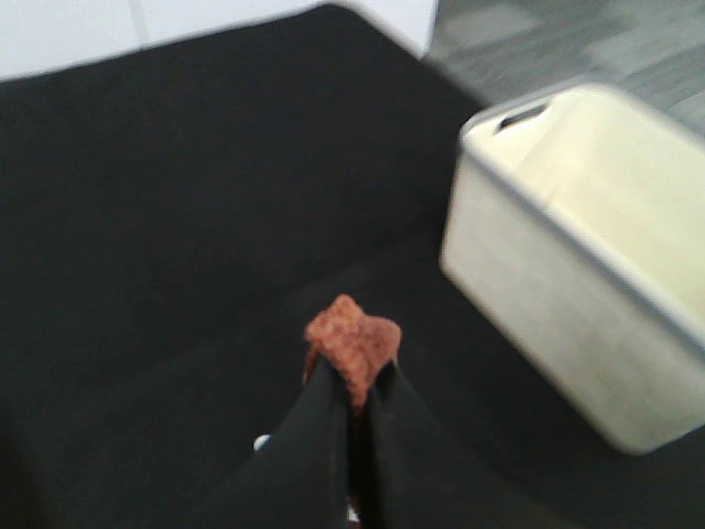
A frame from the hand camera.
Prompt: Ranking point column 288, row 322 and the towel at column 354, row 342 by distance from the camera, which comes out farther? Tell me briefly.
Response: Point column 288, row 322, by depth.

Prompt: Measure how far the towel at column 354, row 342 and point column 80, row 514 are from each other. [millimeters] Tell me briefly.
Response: Estimated: 501 millimetres.

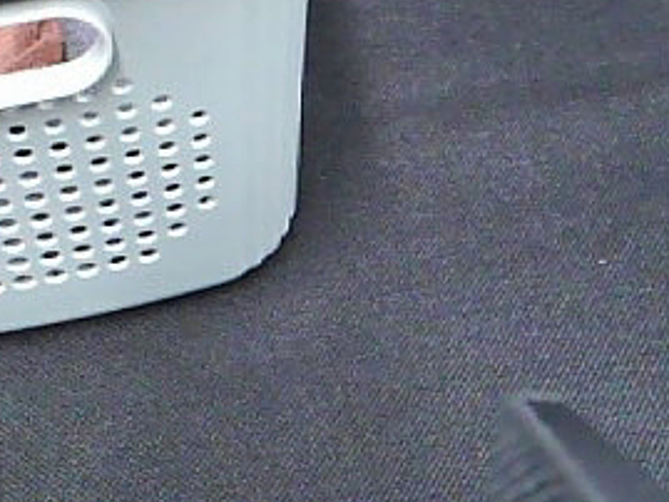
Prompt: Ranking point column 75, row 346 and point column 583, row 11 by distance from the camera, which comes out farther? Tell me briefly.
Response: Point column 583, row 11, by depth.

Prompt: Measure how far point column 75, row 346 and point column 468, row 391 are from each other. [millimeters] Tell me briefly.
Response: Estimated: 133 millimetres.

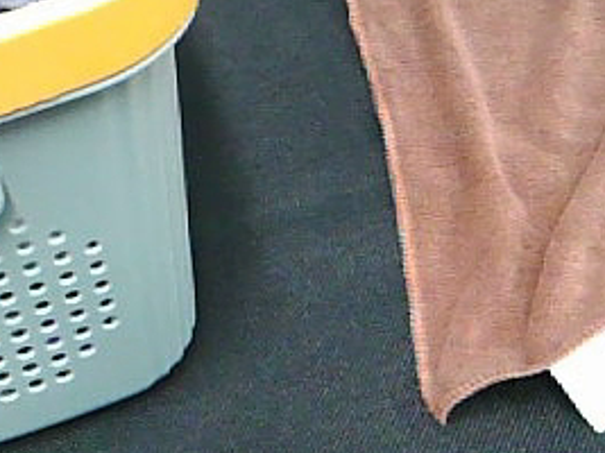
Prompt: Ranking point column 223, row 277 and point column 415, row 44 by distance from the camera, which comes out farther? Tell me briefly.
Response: Point column 415, row 44, by depth.

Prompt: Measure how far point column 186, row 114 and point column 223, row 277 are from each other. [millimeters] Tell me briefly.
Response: Estimated: 105 millimetres.

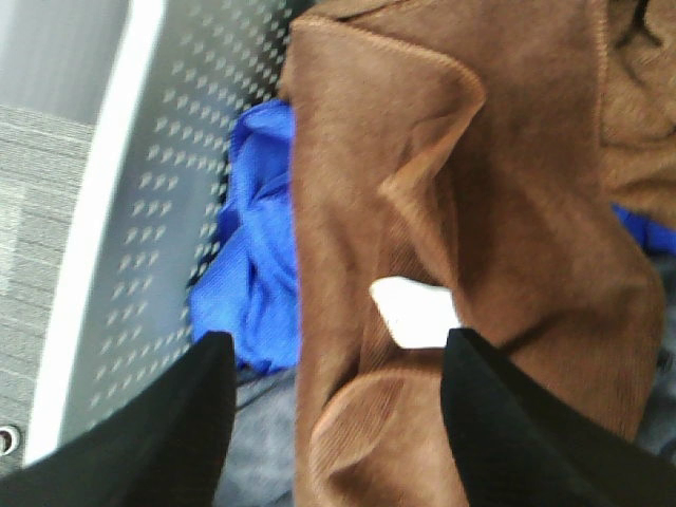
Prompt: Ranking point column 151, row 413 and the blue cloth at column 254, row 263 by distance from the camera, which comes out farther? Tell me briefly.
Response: The blue cloth at column 254, row 263, by depth.

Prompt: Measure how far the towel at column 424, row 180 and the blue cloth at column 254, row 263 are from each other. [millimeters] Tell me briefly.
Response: Estimated: 124 millimetres.

